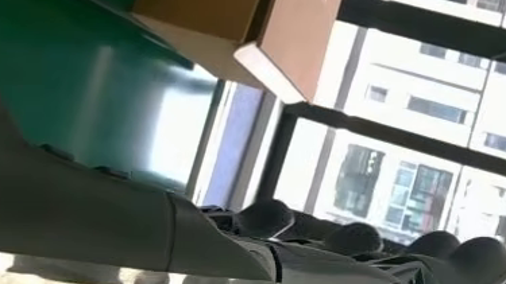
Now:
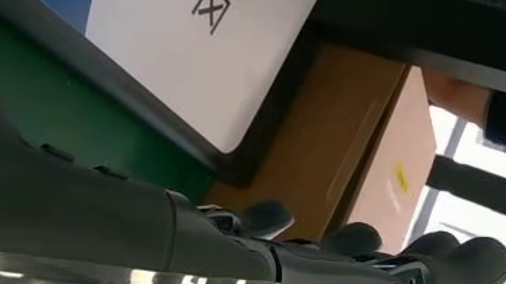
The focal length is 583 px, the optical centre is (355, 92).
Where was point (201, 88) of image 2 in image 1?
out of view
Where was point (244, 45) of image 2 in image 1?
out of view
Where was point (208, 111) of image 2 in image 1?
out of view
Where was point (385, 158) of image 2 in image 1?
out of view
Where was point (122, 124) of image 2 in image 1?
out of view
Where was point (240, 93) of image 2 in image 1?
out of view
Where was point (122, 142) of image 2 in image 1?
out of view
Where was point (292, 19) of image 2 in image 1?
out of view
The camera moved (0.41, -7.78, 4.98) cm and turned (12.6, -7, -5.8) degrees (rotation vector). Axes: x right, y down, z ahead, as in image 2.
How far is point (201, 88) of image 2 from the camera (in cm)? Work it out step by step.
Match in image 1: out of view, so can't triangulate
Depth ≈ 41.1 cm
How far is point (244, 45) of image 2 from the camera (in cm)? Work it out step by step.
Match in image 1: out of view, so can't triangulate
Depth ≈ 44.2 cm
